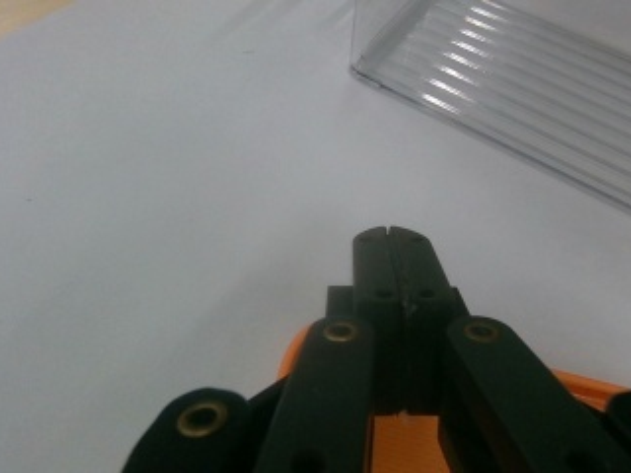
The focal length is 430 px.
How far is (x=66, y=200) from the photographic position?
144 millimetres

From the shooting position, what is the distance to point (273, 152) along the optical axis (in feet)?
0.52

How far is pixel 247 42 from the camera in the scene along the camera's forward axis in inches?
7.39

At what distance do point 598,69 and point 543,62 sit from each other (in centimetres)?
2.6

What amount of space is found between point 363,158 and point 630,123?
11.8 centimetres

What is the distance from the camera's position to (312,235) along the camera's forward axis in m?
0.14

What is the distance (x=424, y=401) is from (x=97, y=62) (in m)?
0.18

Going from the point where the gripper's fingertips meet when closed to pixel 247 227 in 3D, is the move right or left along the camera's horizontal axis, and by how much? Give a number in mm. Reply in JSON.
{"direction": "left", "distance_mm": 40}

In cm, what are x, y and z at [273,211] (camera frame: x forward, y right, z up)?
(14.5, -1.4, 0.8)

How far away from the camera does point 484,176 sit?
155 millimetres

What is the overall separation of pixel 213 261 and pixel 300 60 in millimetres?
100

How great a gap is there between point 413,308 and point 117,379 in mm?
90

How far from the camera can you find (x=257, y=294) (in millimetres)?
130

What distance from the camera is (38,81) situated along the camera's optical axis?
0.558 feet

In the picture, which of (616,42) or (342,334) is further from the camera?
(616,42)

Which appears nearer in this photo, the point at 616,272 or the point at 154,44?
the point at 616,272

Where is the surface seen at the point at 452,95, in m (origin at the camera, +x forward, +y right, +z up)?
(0.174, 0.057, 0.059)

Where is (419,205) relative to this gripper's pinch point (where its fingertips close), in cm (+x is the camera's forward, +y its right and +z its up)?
(3.5, 1.8, 1.8)

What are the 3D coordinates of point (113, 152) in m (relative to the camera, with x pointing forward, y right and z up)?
(0.154, -0.070, 0.029)

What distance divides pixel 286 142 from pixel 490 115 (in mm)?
83

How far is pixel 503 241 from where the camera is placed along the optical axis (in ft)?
0.46

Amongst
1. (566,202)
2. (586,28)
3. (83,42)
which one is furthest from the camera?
(586,28)

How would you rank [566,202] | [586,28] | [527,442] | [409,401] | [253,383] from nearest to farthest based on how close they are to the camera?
[527,442] < [409,401] < [253,383] < [566,202] < [586,28]

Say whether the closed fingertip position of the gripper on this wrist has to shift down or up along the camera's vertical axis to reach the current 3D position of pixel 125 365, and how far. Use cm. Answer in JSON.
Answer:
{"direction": "down", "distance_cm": 2.7}

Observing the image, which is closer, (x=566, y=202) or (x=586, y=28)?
(x=566, y=202)

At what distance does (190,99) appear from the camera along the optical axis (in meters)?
0.17

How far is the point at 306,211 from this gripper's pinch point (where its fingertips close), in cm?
4.2
